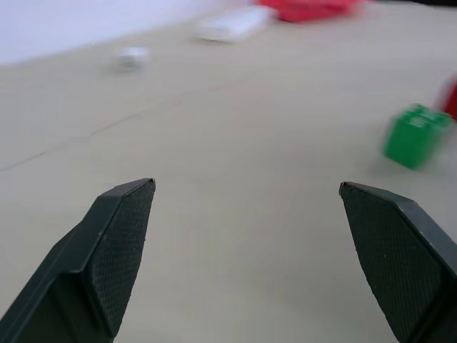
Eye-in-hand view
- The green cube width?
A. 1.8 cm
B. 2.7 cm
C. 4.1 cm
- C
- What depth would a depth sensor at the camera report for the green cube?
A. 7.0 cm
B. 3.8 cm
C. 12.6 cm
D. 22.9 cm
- D
